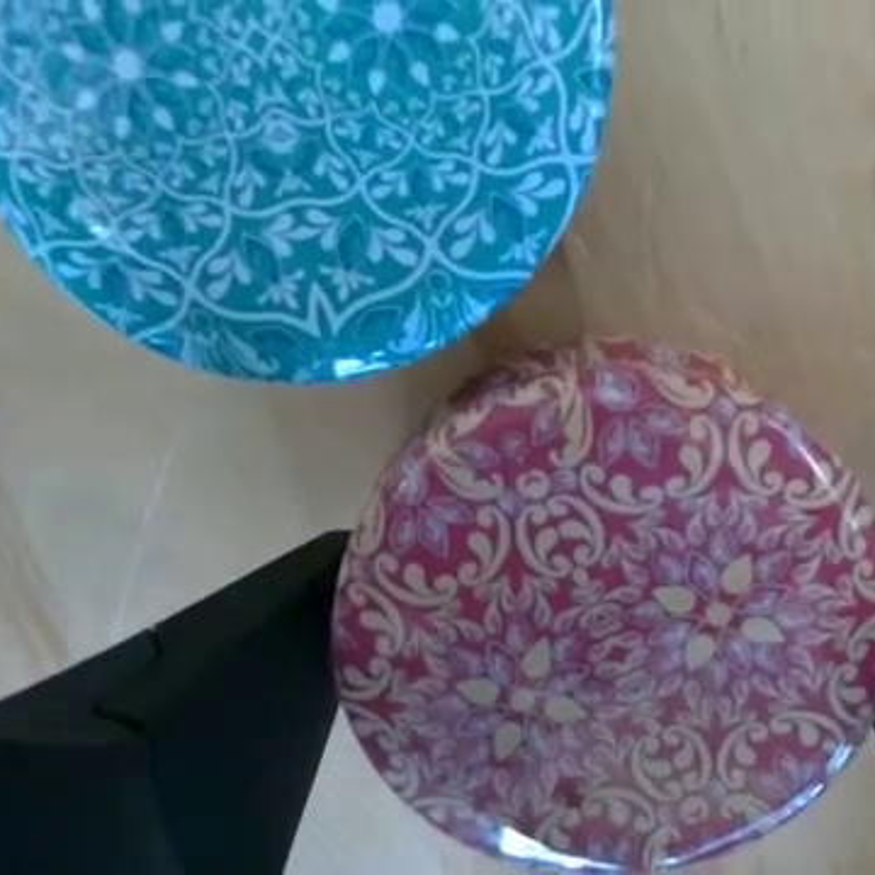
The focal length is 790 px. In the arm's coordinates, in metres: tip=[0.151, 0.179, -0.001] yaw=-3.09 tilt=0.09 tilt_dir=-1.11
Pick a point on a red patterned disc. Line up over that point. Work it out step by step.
Red patterned disc: pixel (613, 603)
Spot straight below the gripper: (608, 568)
Offset right in the picture ~ -0.001 m
Offset up in the picture ~ 0.009 m, after correcting for the viewing angle (in raw pixels, the point is below the landing spot)
Picture right, in the arm's axes = (cos(yaw), sin(yaw)) = (cos(-3.09), sin(-3.09)) = (-0.999, -0.052)
Picture up, in the arm's axes = (-sin(yaw), cos(yaw)) = (0.052, -0.999)
Move = offset right * picture right + offset up * picture up = -0.001 * (-0.999, -0.052) + 0.009 * (0.052, -0.999) = (0.001, -0.009) m
Target = tip + move = (0.151, 0.179) + (0.001, -0.009) = (0.152, 0.170) m
Length of the move = sqrt(0.001**2 + (-0.009)**2) = 0.009 m
Lined up to begin with (within 0.02 m)? 0.009 < 0.02, so yes
